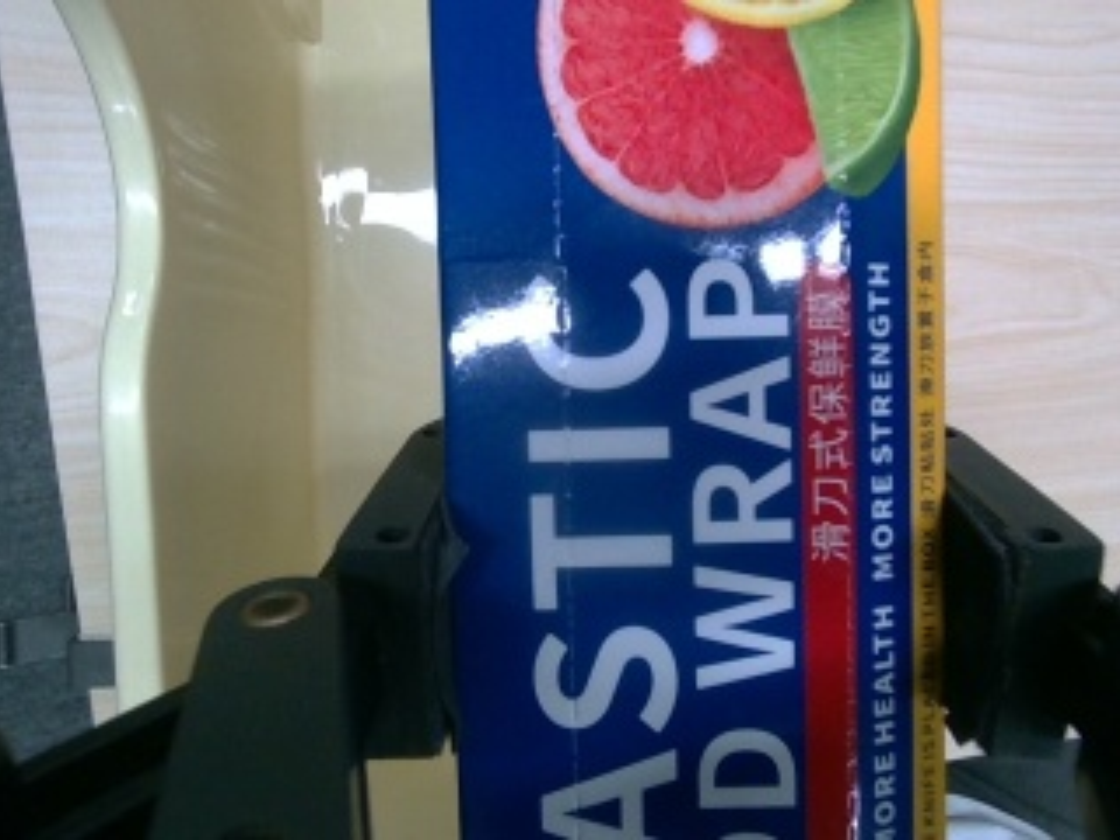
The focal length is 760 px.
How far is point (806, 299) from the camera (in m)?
0.08
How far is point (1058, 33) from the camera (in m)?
0.37
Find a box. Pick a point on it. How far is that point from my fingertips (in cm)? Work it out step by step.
Where the fingertips would meet: at (670, 470), depth: about 11.4 cm
Box: at (691, 148), depth: about 8.0 cm
Ahead = object depth - fingertip depth = 8.0 - 11.4 = -3.4 cm
Right of the fingertips: about -0.1 cm
Down from the fingertips: about -3.6 cm
Straight-line distance = sqrt(ahead^2 + right^2 + down^2) = sqrt((-3.4)^2 + (-0.1)^2 + (-3.6)^2) = 5.0 cm
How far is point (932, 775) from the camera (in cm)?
8.3
